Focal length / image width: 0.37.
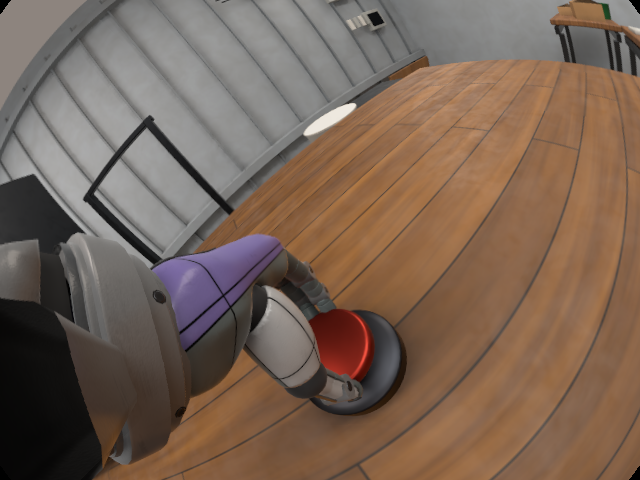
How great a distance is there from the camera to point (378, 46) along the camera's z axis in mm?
3118

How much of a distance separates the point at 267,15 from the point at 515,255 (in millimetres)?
3910

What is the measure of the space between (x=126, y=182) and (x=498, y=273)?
3647 mm

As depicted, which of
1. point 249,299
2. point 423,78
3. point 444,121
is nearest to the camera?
point 249,299

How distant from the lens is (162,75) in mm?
2058

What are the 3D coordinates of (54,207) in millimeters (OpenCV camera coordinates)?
(-1053, -129, 496)

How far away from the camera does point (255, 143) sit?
119.48 inches

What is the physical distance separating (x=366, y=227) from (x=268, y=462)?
307 mm

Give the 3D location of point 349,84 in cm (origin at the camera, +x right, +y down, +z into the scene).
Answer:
(47.9, -252.5, 323.8)

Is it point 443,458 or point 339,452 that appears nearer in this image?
point 443,458

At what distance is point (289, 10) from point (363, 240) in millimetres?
4024

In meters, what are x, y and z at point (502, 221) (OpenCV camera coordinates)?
(0.192, -0.019, 0.196)

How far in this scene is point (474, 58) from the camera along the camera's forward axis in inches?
104.14

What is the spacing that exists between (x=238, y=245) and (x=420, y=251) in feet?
0.651

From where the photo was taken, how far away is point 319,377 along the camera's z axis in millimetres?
95

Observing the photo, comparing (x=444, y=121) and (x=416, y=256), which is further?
(x=444, y=121)

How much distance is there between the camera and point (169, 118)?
236.0cm

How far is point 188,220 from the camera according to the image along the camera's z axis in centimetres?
300.5

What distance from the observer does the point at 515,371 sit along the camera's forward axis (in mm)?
112

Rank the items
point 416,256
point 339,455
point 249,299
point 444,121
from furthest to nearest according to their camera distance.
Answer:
point 444,121 > point 416,256 > point 339,455 > point 249,299

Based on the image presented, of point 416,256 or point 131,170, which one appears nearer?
point 416,256

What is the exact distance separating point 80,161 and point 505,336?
4019 millimetres

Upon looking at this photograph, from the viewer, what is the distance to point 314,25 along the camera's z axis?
8.310ft
